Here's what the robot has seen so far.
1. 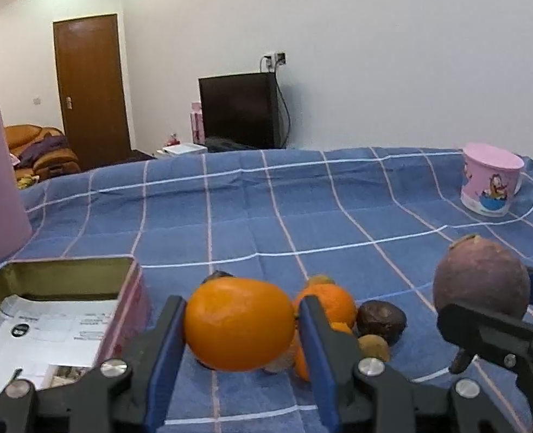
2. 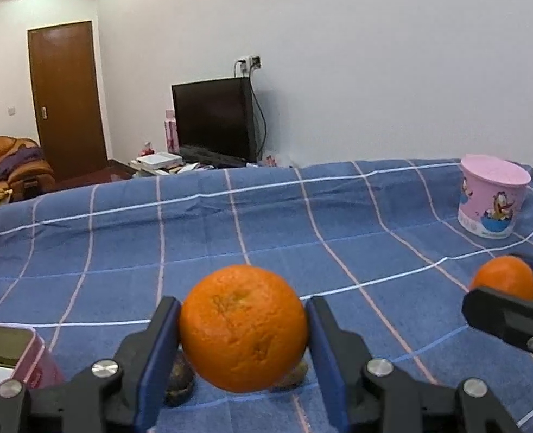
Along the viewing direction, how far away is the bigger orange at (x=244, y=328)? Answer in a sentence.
I'd say 0.3 feet.
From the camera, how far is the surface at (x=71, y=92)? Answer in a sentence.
The surface at (x=71, y=92) sits about 11.3 feet away.
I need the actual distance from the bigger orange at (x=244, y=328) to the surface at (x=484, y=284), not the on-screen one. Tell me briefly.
Roughly 0.3 feet in a straight line.
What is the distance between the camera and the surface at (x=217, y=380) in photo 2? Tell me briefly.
Somewhere near 0.3 feet.
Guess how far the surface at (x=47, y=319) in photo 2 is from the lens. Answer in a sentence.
It's roughly 0.8 feet from the lens.
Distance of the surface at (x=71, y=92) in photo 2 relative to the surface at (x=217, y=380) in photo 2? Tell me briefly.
About 14.6 feet, straight-line.
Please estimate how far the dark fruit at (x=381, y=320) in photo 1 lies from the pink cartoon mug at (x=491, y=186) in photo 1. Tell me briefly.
About 1.0 feet.
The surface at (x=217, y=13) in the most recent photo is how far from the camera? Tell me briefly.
5.6 feet.
